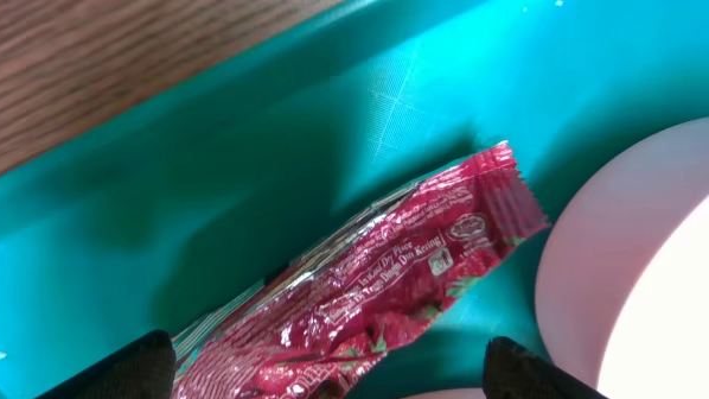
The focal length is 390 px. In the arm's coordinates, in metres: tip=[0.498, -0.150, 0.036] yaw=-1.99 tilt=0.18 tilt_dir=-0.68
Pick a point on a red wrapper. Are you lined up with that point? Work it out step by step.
Red wrapper: pixel (364, 296)
Spot straight below the gripper: (324, 314)
Offset right in the picture ≈ 0.011 m
Offset up in the picture ≈ 0.005 m
Picture right, in the arm's axes = (cos(yaw), sin(yaw)) = (cos(-1.99), sin(-1.99)) = (-0.407, -0.913)
Picture up, in the arm's axes = (-sin(yaw), cos(yaw)) = (0.913, -0.407)
Move = offset right × picture right + offset up × picture up = 0.011 × (-0.407, -0.913) + 0.005 × (0.913, -0.407) = (0.000, -0.012) m
New position = tip + move = (0.498, -0.150) + (0.000, -0.012) = (0.498, -0.162) m
Length of the move = √(0.000² + (-0.012)²) = 0.012 m
Lined up (within 0.02 m)? 0.012 < 0.02, so yes
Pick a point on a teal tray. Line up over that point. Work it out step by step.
Teal tray: pixel (187, 178)
Spot straight below the gripper: (324, 314)
Offset right in the picture ≈ -0.041 m
Offset up in the picture ≈ 0.036 m
Picture right, in the arm's axes = (cos(yaw), sin(yaw)) = (cos(-1.99), sin(-1.99)) = (-0.407, -0.913)
Picture up, in the arm's axes = (-sin(yaw), cos(yaw)) = (0.913, -0.407)
Move = offset right × picture right + offset up × picture up = -0.041 × (-0.407, -0.913) + 0.036 × (0.913, -0.407) = (0.050, 0.023) m
New position = tip + move = (0.498, -0.150) + (0.050, 0.023) = (0.548, -0.127) m
Length of the move = √(0.050² + 0.023²) = 0.055 m
Lined up before moving (within 0.02 m)? 0.055 ≥ 0.02, so no
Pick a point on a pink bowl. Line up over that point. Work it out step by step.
Pink bowl: pixel (614, 273)
Spot straight below the gripper: (324, 314)
Offset right in the picture ≈ 0.065 m
Offset up in the picture ≈ 0.022 m
Picture right, in the arm's axes = (cos(yaw), sin(yaw)) = (cos(-1.99), sin(-1.99)) = (-0.407, -0.913)
Picture up, in the arm's axes = (-sin(yaw), cos(yaw)) = (0.913, -0.407)
Move = offset right × picture right + offset up × picture up = 0.065 × (-0.407, -0.913) + 0.022 × (0.913, -0.407) = (-0.006, -0.068) m
New position = tip + move = (0.498, -0.150) + (-0.006, -0.068) = (0.492, -0.218) m
Length of the move = √((-0.006)² + (-0.068)²) = 0.068 m
Lined up before moving (within 0.02 m)? 0.068 ≥ 0.02, so no
